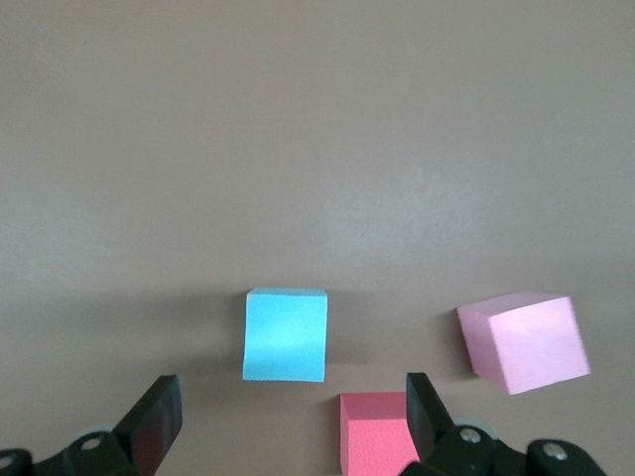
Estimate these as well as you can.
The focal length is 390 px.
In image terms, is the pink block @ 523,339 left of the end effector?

No

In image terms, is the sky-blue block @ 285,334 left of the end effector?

Yes

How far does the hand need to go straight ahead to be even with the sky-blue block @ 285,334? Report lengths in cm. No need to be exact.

11cm

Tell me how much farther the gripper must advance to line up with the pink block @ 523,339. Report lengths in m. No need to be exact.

0.11m

